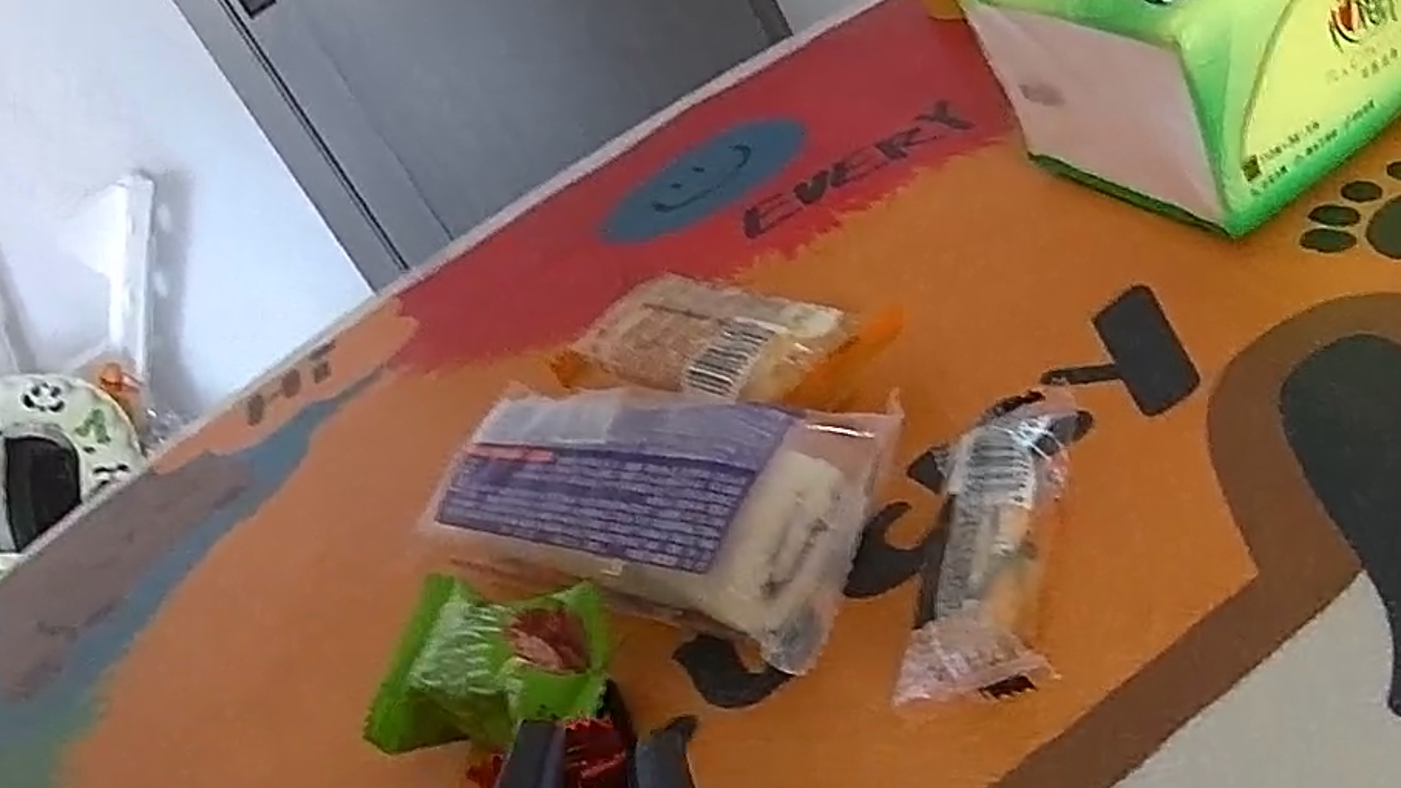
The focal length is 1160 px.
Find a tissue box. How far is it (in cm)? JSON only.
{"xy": [1261, 76], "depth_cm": 22.3}
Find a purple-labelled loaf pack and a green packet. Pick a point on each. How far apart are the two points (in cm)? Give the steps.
Purple-labelled loaf pack: pixel (658, 501), depth ~ 23.8 cm
Green packet: pixel (488, 671), depth ~ 23.1 cm
Difference across the image ~ 4.8 cm
Depth difference = 23.8 - 23.1 = 0.7 cm
Straight-line distance = sqrt(difference across the image**2 + depth difference**2) = sqrt(4.8**2 + 0.7**2) = 4.9 cm
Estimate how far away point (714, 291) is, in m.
0.31
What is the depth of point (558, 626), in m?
0.24
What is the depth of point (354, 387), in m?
0.49
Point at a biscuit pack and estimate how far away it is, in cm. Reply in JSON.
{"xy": [712, 339], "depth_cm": 29.1}
